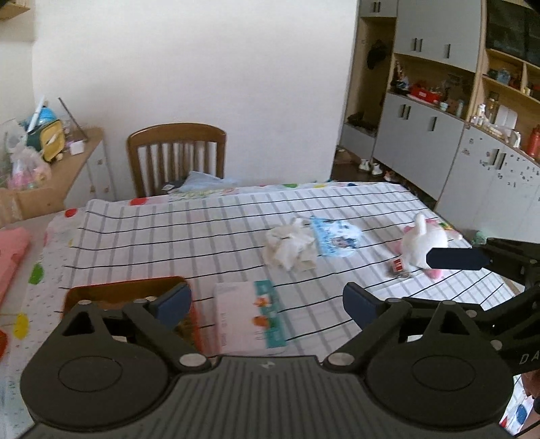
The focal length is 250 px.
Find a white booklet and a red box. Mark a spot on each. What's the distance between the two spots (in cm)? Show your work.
White booklet: pixel (249, 317), depth ≈ 30.9 cm
Red box: pixel (128, 290), depth ≈ 29.1 cm
Gap in the image plane ≈ 16.5 cm
Depth gap = 30.9 - 29.1 = 1.8 cm
Total distance = √(gap in the image plane² + depth gap²) = √(16.5² + 1.8²) = 16.6 cm
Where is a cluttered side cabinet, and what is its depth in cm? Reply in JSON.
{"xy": [67, 158], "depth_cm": 67.1}
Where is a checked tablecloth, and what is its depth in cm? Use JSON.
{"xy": [168, 243], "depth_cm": 43.6}
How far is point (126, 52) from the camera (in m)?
0.753
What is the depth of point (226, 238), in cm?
46.5
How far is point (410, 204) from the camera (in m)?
0.644
